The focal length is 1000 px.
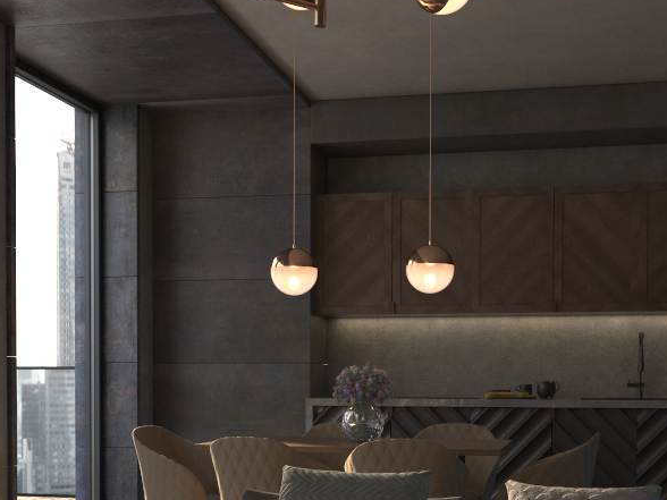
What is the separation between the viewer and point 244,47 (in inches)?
239

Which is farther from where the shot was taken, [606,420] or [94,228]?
[94,228]

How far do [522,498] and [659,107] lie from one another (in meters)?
4.21

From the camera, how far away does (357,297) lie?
23.7 ft

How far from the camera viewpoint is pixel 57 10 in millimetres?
5546

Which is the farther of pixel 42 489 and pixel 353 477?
pixel 42 489

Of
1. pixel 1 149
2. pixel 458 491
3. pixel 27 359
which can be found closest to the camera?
pixel 458 491

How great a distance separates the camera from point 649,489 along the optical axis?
10.5 feet

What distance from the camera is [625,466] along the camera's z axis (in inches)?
251

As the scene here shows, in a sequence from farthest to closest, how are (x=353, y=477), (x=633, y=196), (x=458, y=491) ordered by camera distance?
(x=633, y=196) > (x=458, y=491) > (x=353, y=477)

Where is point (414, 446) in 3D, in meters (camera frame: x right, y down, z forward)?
(0.33, 0.81, 4.07)

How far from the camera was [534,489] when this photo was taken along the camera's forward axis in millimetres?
3246

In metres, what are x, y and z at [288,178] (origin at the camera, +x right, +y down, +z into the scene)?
(-0.31, -0.50, 7.30)

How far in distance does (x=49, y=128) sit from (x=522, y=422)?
11.9ft

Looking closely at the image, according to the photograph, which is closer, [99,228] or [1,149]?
[1,149]

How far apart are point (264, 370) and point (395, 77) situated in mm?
2200

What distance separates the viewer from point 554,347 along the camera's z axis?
7.17 meters

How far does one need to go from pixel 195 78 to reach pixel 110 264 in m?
1.46

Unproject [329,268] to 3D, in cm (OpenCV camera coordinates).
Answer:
(-3, 14, 729)

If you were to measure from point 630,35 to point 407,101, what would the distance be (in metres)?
1.72

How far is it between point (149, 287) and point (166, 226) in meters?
0.47

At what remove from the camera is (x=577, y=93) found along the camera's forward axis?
688 centimetres

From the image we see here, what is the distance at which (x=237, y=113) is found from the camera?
7.45 metres
